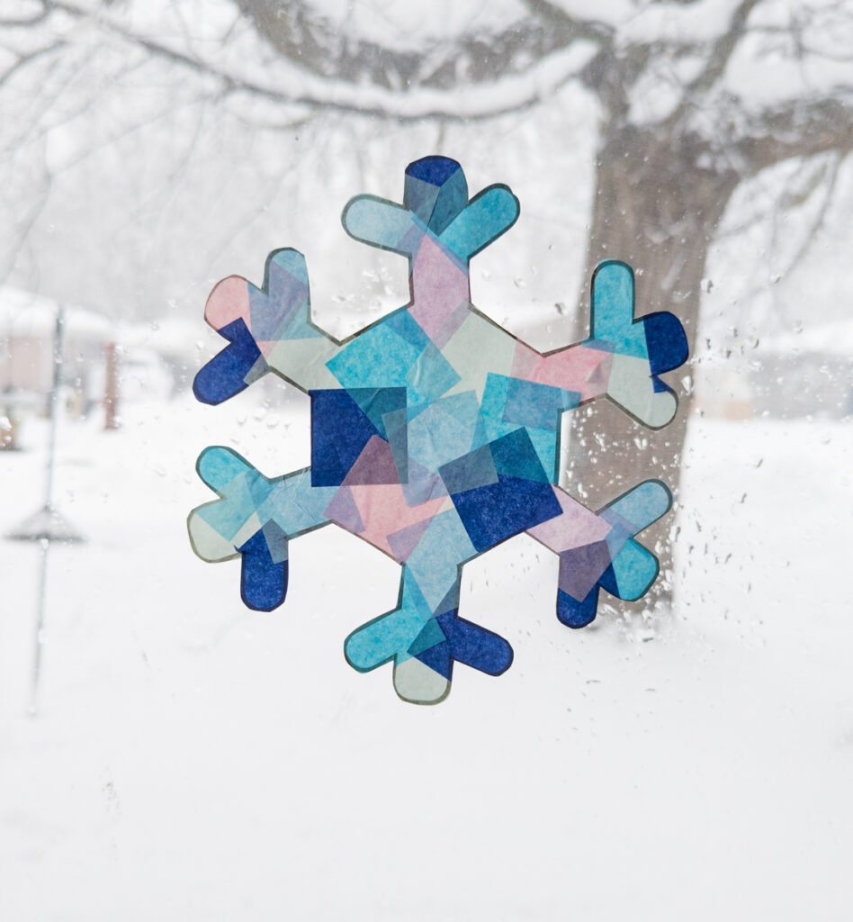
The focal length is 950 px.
Measured from the camera, the metal pole at pixel <49, 512> is 4.07 metres away.
The camera depth at pixel <151, 423> is 3.96 metres.
Pixel <299, 773> appears at a camera distance of 4.07 metres.
